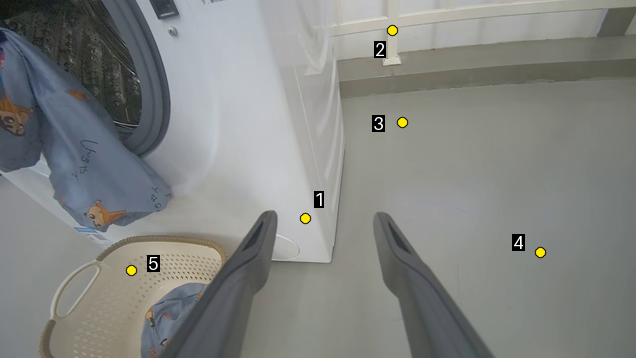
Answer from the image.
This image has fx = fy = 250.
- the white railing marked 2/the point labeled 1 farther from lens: the white railing marked 2
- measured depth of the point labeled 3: 81.4 cm
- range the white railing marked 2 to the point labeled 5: 105.7 cm
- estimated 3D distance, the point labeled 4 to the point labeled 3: 51.4 cm
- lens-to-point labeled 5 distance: 47.8 cm
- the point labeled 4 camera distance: 43.3 cm
